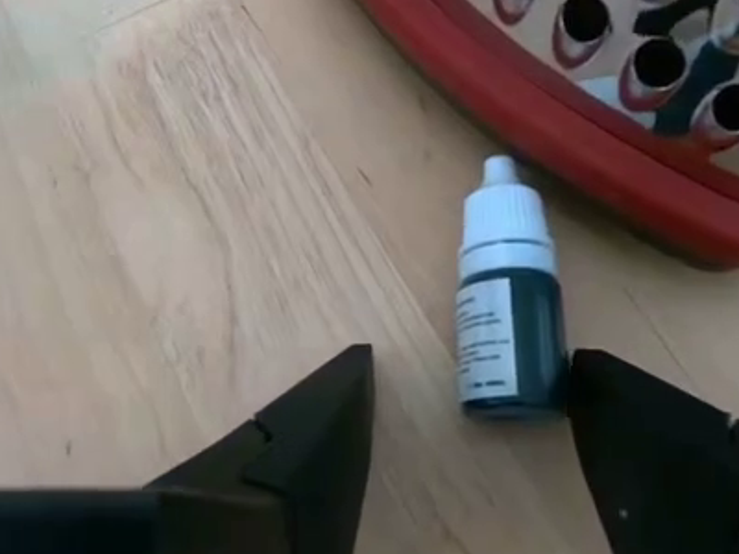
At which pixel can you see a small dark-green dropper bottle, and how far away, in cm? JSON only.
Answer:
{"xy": [510, 307], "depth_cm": 9.4}

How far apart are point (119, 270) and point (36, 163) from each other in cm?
3.2

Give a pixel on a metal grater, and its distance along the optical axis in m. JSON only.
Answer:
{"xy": [686, 133], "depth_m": 0.086}

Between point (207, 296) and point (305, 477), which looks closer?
point (305, 477)

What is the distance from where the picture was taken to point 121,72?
5.36 inches

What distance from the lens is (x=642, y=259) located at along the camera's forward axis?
0.374 feet

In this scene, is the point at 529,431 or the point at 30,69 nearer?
the point at 529,431

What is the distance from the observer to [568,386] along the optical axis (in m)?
0.093

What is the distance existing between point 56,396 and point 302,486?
0.071 m

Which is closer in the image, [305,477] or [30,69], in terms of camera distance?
[305,477]

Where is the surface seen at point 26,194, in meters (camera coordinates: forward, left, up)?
(0.128, 0.071, 0.017)

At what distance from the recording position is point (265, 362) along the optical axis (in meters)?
0.113

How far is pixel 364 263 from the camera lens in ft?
0.387

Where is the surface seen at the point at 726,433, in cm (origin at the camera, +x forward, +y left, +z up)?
(6.7, -4.2, -1.8)

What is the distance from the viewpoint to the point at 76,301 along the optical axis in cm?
12.0

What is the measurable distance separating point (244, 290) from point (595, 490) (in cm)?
7.2

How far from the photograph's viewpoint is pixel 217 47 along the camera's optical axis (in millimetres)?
137

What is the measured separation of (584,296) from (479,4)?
0.185 feet

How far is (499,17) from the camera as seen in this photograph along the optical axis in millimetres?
95
